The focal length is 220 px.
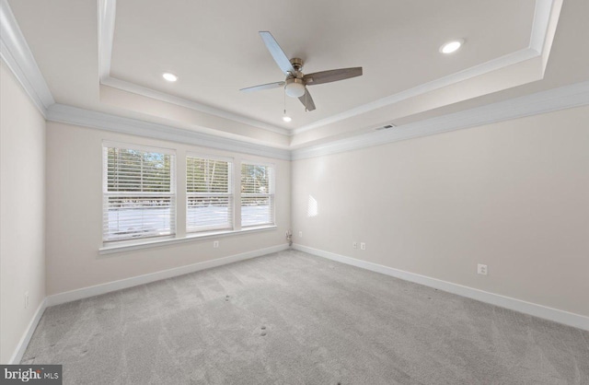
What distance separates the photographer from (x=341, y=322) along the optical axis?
93.7 inches

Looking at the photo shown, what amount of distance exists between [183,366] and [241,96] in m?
3.13

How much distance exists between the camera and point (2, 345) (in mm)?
1548

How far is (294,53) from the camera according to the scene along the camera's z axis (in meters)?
2.23

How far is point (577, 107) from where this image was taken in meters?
2.33

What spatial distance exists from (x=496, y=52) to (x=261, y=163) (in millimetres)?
4016

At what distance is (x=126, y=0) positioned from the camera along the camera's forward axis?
1638 millimetres

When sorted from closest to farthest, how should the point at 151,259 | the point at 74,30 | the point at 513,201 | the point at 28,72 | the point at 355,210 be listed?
the point at 74,30, the point at 28,72, the point at 513,201, the point at 151,259, the point at 355,210

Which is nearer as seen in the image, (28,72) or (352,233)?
(28,72)

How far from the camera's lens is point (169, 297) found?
2.94 meters

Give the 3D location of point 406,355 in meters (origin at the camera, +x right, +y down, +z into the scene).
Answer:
(0.95, 1.38, 1.89)

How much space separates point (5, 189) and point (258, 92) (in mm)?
2566

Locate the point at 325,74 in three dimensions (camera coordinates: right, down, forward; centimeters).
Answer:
(28, -109, 206)

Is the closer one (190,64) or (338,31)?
(338,31)

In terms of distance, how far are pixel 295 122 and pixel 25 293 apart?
411 centimetres

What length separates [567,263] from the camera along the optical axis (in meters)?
2.39

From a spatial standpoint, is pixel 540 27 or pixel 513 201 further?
pixel 513 201

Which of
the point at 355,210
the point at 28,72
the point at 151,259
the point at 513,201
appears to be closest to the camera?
the point at 28,72

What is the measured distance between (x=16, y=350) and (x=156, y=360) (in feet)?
3.55

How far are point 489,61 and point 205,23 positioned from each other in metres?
2.86

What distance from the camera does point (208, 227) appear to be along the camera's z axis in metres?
4.29

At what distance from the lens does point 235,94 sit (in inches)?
125

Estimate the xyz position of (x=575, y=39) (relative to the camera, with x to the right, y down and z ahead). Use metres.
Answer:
(2.05, -1.12, 1.63)
